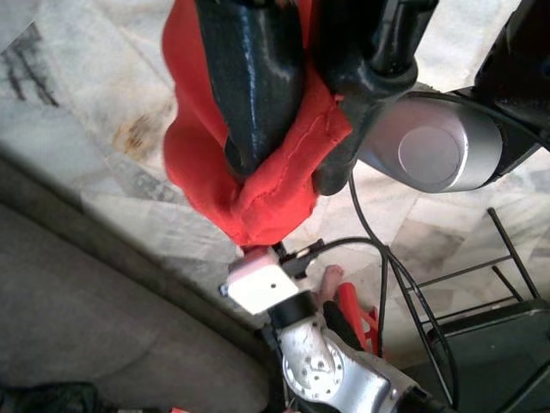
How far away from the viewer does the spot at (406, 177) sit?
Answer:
Roughly 31.6cm from the viewpoint.
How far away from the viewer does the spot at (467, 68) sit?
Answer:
Roughly 88.2cm from the viewpoint.
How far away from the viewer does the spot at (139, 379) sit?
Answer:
Roughly 108.2cm from the viewpoint.
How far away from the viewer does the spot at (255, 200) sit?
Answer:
Roughly 7.7cm from the viewpoint.
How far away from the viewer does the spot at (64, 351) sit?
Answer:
Roughly 91.4cm from the viewpoint.
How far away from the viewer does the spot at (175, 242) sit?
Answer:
Roughly 127.5cm from the viewpoint.
